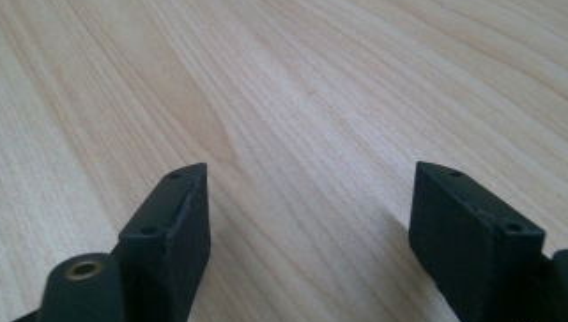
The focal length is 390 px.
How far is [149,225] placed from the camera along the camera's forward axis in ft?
0.216

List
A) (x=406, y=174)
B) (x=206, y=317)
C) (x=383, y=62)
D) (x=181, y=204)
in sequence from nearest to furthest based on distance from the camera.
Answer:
(x=181, y=204)
(x=206, y=317)
(x=406, y=174)
(x=383, y=62)

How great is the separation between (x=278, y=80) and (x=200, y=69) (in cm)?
2.9

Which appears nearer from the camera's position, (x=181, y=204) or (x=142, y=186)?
(x=181, y=204)

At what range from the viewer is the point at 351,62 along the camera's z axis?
143mm

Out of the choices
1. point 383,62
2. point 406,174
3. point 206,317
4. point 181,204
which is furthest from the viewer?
point 383,62

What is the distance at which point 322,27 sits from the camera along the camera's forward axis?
0.153 m

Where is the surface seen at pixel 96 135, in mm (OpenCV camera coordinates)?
(-61, -8, 124)

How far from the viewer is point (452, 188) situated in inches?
3.06

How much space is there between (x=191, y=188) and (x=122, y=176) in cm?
4.8

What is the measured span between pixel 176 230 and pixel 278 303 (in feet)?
0.142

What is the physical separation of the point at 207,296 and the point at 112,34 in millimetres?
110

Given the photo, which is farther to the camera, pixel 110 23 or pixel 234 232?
pixel 110 23

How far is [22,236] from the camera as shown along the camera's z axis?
0.106 m

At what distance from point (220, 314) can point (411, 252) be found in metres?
0.053

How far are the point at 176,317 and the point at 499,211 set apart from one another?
6.1cm

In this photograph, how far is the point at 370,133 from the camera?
126 mm

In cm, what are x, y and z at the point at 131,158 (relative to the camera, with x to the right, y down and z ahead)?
(-4.8, -0.1, 12.0)

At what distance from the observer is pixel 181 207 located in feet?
0.235

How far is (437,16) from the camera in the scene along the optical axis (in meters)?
0.157

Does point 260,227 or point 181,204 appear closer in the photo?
point 181,204

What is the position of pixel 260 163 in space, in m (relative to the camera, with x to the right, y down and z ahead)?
(-0.007, 0.001, 0.120)

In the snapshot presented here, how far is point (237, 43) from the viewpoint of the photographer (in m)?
0.148
